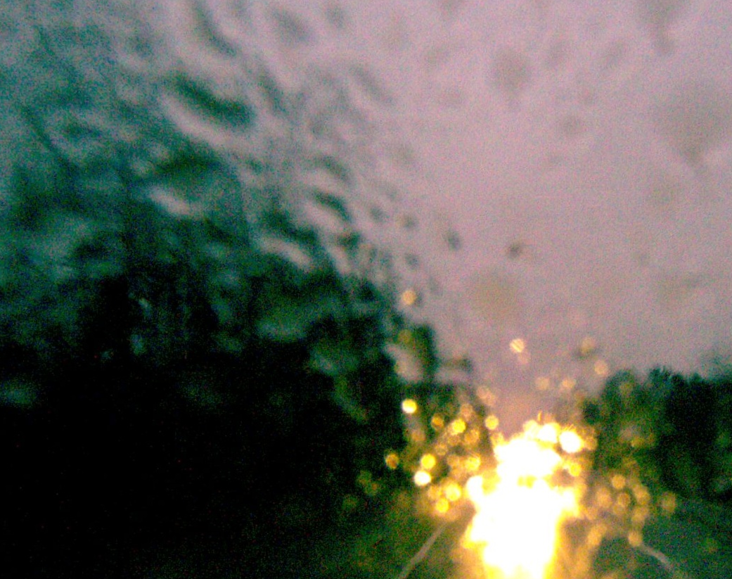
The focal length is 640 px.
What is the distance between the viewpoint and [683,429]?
2081 inches

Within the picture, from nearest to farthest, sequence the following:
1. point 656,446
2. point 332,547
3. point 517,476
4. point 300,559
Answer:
point 300,559 → point 332,547 → point 517,476 → point 656,446

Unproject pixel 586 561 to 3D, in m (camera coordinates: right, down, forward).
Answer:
(3.04, 3.75, 8.14)

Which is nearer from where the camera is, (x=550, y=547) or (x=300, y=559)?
(x=550, y=547)

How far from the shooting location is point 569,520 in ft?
42.3

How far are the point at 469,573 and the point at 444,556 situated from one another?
153 cm

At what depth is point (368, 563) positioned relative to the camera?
33.1 ft

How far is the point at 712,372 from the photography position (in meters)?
28.0

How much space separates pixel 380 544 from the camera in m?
12.2

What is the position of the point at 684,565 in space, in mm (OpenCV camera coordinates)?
(4199, 3579, 7422)

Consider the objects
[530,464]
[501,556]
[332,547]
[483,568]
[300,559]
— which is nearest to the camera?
[483,568]

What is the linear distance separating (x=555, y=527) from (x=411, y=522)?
488cm

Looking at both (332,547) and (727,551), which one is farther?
(332,547)

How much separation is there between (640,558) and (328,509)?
13.8 metres

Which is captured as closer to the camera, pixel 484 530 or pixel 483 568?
pixel 483 568

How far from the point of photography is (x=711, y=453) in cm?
3017

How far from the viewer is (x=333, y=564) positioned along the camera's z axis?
33.8 feet

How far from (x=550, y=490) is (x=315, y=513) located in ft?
28.7

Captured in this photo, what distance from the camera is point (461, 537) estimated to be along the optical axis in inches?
450

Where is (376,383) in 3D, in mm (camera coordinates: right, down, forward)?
(504, 5138, 35886)

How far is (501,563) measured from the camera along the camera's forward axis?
8539 millimetres

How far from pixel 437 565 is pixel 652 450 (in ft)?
129

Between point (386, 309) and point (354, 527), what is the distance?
2327 cm
